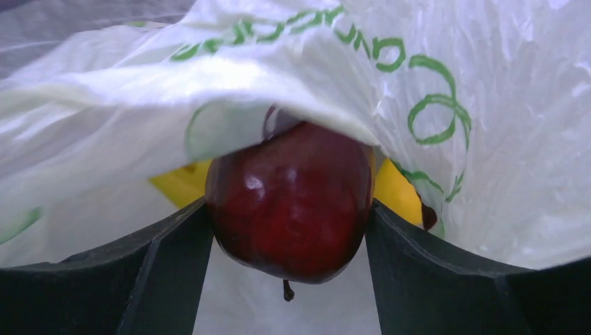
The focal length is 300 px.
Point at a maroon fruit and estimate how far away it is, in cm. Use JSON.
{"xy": [293, 189], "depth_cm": 10.7}
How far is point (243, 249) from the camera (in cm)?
11.2
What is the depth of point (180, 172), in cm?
22.9
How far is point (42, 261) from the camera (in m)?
0.249
